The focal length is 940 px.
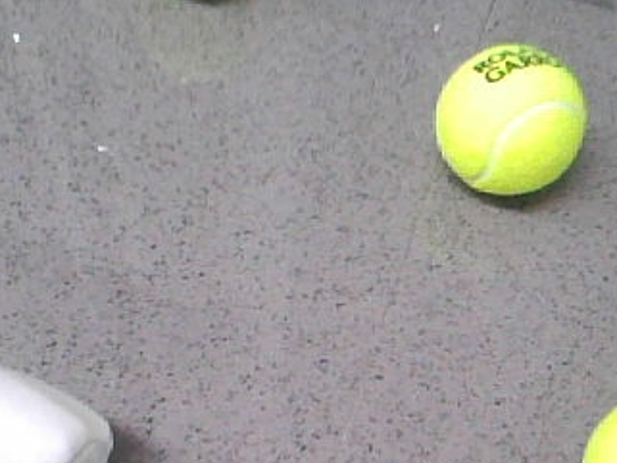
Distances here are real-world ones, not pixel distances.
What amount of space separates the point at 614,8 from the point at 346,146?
0.657 ft

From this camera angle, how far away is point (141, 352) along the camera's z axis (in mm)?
392

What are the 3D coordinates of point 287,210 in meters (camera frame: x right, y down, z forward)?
(-0.010, -0.010, 0.451)

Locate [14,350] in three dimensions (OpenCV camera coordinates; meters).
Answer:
(-0.121, 0.049, 0.390)

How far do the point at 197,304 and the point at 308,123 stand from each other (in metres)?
0.13

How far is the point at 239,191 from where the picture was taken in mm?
457

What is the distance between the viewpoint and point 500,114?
1.370 feet

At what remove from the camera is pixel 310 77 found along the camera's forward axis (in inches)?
20.30

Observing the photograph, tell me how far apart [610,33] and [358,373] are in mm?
288

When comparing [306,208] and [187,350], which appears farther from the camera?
[306,208]

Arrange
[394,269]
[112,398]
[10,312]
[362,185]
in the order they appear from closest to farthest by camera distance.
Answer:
[112,398]
[10,312]
[394,269]
[362,185]

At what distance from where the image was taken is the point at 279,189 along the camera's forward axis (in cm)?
45.9

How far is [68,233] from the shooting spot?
43.3 centimetres

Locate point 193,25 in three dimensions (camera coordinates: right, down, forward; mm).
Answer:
(-64, -114, 537)

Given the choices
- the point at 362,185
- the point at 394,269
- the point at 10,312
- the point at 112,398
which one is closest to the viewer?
the point at 112,398

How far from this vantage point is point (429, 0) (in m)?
0.57

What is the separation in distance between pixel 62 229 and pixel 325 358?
137 mm

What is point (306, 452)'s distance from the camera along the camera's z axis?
14.38 inches

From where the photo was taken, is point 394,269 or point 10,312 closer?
point 10,312

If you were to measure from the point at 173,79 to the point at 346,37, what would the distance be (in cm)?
10.3

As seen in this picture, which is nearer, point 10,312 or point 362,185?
point 10,312

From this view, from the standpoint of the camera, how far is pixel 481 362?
39.9 cm

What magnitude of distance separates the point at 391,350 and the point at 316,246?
6.5 centimetres
